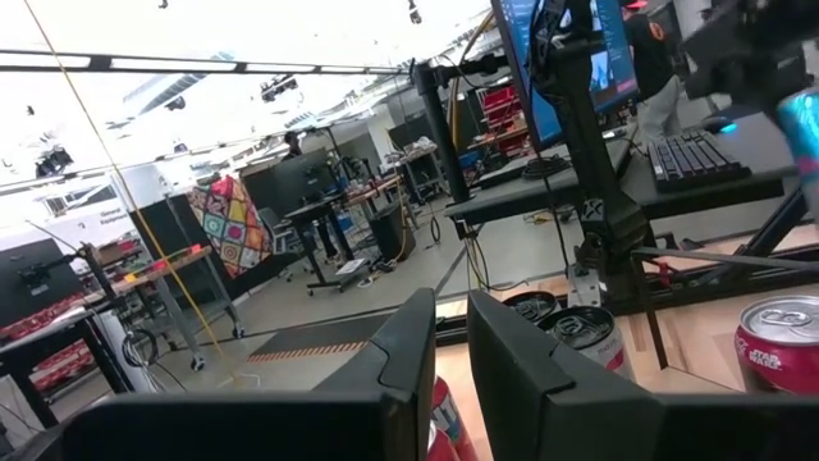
sideways offset of the red cola can at (777,331) from fingertips = 8 inches right
Wrist-cam up/down from the gripper's centerline toward the red cola can at (777,331) = down
gripper advance to level with the red cola can at (777,331) = 5 inches
